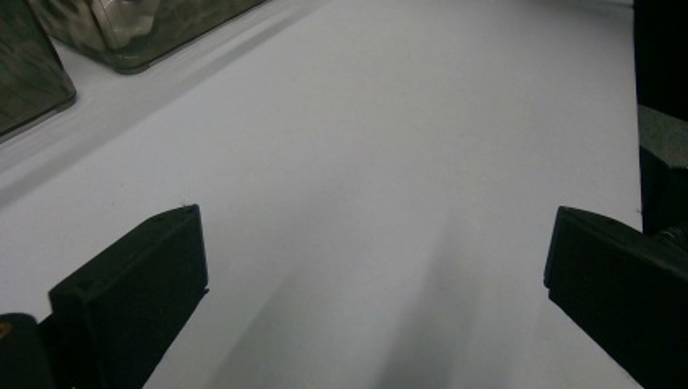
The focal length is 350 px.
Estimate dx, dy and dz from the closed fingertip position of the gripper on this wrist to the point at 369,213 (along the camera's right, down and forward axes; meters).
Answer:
(0.001, 0.001, 0.040)

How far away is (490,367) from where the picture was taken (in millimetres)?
121

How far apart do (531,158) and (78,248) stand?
0.693ft

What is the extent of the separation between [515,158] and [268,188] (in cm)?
13.1

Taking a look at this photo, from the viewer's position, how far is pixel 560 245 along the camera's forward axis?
78mm

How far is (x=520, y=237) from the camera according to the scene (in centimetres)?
15.7

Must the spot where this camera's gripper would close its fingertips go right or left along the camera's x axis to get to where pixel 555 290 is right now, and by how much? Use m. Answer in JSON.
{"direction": "right", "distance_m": 0.039}

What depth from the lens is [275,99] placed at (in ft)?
0.628

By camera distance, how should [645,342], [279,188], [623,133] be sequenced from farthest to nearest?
[623,133] → [279,188] → [645,342]

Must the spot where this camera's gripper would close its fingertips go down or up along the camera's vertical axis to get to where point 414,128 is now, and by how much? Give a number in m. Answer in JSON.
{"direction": "up", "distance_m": 0.043}

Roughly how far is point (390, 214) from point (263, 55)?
0.132 metres

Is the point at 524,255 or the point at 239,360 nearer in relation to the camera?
the point at 239,360

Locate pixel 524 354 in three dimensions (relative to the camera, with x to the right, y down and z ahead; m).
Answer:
(0.065, 0.057, 0.125)

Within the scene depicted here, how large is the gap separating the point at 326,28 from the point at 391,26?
0.050 meters

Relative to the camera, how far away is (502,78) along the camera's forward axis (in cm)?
23.6

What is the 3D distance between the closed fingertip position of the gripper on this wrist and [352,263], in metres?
0.032

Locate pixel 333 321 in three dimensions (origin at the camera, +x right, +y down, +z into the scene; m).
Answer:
(-0.004, 0.045, 0.123)

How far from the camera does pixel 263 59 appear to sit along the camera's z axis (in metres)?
0.214

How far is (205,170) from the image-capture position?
15.6 centimetres

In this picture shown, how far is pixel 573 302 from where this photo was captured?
0.076m

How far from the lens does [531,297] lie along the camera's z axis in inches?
5.48

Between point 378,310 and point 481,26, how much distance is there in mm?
253

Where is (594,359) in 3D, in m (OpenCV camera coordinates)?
(0.091, 0.060, 0.127)

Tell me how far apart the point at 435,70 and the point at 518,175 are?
0.093 metres

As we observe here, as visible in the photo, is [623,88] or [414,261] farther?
[623,88]

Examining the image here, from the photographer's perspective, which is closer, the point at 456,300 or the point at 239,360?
the point at 239,360

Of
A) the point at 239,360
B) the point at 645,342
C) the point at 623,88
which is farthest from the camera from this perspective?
the point at 623,88
